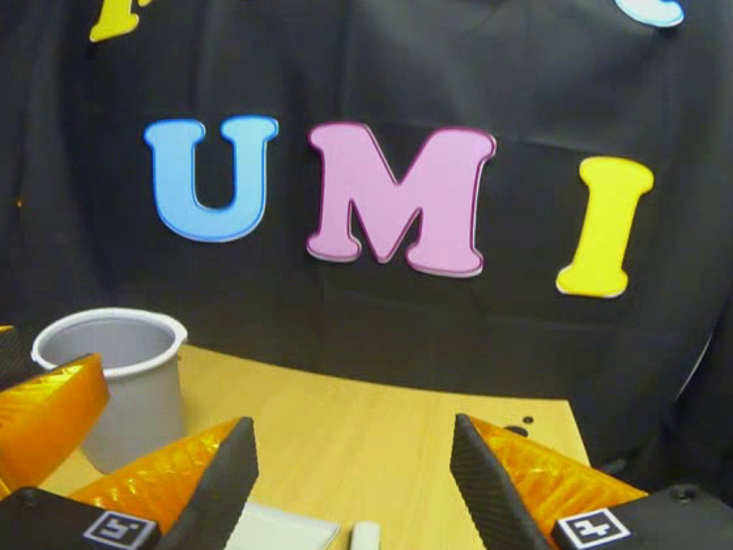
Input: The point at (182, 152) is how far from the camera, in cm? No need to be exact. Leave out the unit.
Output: 72
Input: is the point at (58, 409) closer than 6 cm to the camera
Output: no
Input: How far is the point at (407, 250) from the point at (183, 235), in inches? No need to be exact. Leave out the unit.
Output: 18
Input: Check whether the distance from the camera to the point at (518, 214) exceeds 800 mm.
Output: no
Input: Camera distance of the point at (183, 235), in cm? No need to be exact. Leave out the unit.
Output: 79
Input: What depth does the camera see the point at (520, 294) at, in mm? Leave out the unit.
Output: 683
